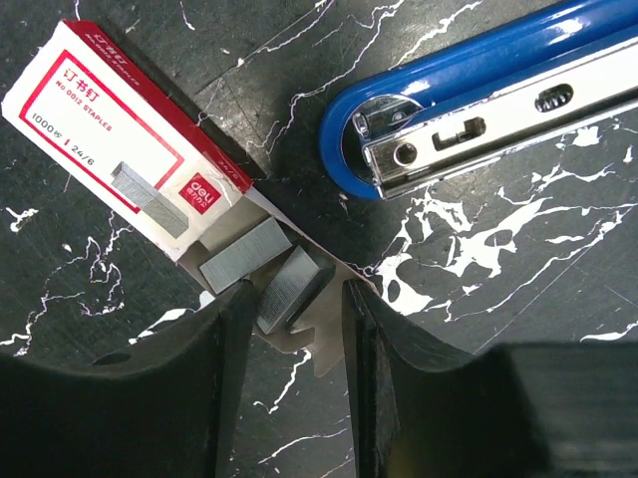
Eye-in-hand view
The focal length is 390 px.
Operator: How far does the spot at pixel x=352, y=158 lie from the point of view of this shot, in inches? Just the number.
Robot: 4.8
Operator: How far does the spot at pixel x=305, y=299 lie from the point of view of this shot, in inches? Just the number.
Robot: 5.9
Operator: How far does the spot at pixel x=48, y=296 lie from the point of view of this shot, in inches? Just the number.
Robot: 6.6
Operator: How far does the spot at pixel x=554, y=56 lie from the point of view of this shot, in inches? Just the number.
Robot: 4.1
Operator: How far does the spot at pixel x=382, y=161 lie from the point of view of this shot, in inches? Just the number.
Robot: 3.9
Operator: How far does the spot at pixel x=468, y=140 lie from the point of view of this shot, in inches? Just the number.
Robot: 3.9
